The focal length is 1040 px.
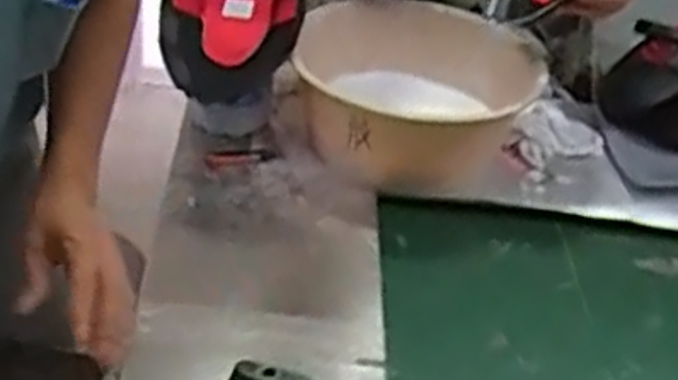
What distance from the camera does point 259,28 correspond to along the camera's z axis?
1.233 meters

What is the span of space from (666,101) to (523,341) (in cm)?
41.3

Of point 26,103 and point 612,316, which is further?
point 612,316

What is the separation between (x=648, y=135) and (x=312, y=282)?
0.475 m

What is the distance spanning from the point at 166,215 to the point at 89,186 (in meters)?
0.304

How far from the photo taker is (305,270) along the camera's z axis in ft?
3.821

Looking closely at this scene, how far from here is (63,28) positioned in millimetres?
768

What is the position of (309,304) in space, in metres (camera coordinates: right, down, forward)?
(-0.033, 0.126, 1.149)

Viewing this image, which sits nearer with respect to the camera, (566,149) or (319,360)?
(319,360)

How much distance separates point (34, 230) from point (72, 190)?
0.169 ft

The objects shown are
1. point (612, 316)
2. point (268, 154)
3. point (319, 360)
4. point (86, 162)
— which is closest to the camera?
point (86, 162)

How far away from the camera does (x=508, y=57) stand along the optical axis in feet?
4.269

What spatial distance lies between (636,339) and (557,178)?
0.819 feet

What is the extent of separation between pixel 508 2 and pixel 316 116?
26.6 cm

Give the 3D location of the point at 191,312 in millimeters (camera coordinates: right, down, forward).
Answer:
(-146, 121, 1020)

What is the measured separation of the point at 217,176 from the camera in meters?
1.194

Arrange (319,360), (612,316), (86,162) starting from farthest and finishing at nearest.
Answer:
(612,316)
(319,360)
(86,162)

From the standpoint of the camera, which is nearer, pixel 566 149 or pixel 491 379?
pixel 491 379

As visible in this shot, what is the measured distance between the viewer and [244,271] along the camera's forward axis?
1.161 meters

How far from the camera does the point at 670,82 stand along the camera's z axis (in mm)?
1323

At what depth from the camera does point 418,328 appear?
3.536 feet

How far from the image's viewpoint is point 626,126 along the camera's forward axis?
52.08 inches

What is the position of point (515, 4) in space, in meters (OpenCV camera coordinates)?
(0.208, -0.220, 1.240)
